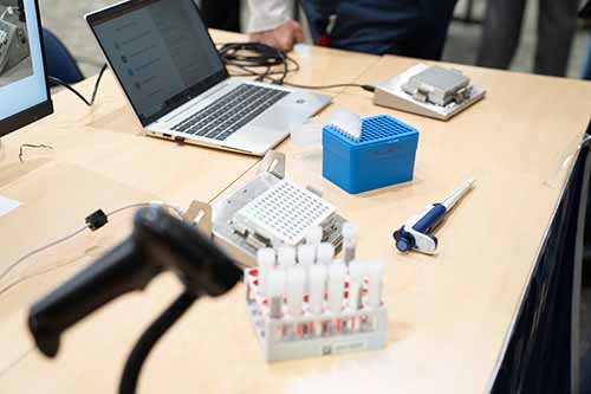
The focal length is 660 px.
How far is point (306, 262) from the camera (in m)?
0.714
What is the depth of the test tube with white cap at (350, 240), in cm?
76.4
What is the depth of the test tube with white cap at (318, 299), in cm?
70.1
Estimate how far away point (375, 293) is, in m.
0.724
